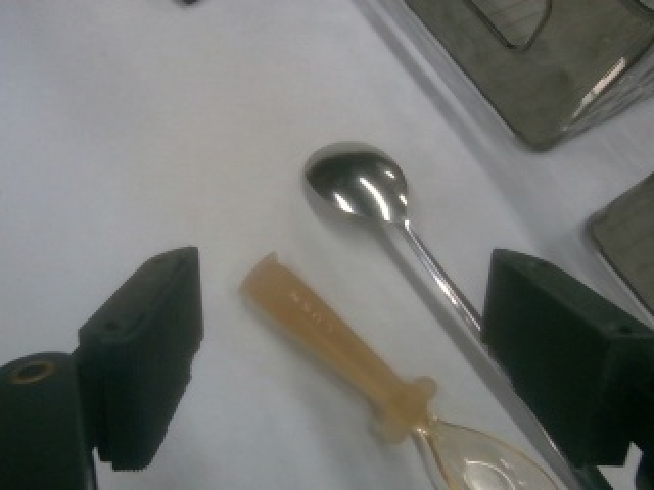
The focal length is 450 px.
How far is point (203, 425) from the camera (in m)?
0.16
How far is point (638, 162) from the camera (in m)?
0.21
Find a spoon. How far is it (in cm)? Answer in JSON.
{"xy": [475, 462], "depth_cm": 15.8}
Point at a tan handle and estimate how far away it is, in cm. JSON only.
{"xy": [276, 290], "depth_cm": 16.2}
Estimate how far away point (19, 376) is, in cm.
6.3
